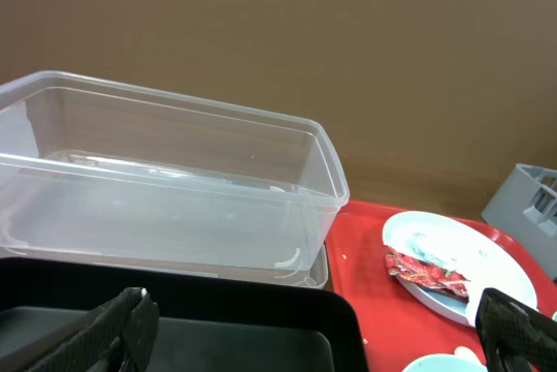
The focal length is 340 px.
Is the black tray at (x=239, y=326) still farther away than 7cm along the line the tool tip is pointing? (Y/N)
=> Y
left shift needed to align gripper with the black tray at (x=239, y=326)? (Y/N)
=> Y
